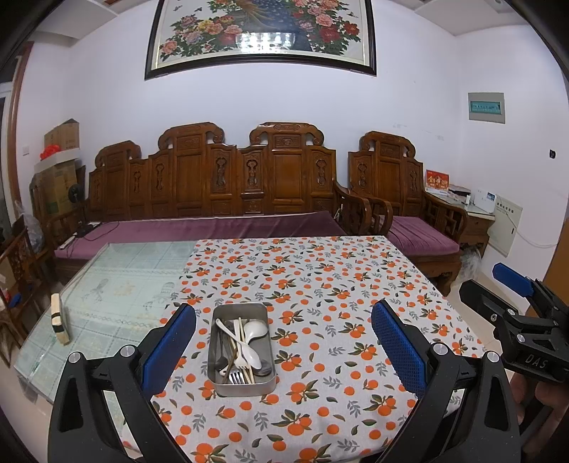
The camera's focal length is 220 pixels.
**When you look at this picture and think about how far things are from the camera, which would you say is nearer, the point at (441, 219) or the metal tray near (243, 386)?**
The metal tray near (243, 386)

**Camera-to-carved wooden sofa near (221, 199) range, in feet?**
~4.8 ft

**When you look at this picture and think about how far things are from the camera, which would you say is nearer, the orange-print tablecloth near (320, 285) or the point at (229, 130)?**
The orange-print tablecloth near (320, 285)

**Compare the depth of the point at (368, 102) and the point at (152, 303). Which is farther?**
The point at (368, 102)

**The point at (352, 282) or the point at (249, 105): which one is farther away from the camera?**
The point at (249, 105)

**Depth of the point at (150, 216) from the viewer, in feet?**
~4.8 ft

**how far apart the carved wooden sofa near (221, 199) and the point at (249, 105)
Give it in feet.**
~2.3 ft

